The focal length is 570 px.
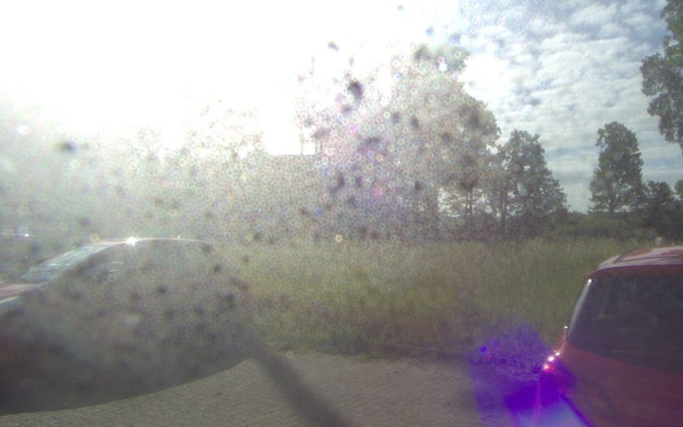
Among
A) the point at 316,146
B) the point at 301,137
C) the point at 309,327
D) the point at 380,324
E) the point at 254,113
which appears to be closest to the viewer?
the point at 380,324

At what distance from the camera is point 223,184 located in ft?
258

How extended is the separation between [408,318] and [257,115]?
228 ft

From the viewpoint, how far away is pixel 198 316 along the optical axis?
28.0 ft

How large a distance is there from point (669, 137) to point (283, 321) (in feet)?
137

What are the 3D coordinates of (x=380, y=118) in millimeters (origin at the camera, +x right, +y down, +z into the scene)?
(3770, -8481, 53769)

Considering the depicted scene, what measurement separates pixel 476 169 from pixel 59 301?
49.2 metres

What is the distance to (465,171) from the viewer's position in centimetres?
5018

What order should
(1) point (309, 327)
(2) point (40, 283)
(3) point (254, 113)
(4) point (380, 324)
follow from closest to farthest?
1. (2) point (40, 283)
2. (4) point (380, 324)
3. (1) point (309, 327)
4. (3) point (254, 113)

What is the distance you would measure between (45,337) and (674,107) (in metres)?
46.0

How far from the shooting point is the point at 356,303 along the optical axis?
28.5 ft

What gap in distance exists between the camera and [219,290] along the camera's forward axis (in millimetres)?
8769

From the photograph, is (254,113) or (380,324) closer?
(380,324)

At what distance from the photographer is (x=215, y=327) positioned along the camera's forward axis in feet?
28.7

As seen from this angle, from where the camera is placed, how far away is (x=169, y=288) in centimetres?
817

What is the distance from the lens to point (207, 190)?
77361 millimetres

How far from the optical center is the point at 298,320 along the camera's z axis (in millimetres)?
8986

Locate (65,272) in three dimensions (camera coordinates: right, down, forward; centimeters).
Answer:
(-320, 67, 726)

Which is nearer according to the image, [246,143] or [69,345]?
[69,345]

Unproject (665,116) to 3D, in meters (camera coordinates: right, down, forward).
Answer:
(24.50, -7.12, 40.86)

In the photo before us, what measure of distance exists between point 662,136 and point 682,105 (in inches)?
115

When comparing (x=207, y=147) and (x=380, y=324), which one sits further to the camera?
(x=207, y=147)

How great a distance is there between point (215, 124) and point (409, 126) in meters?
32.2
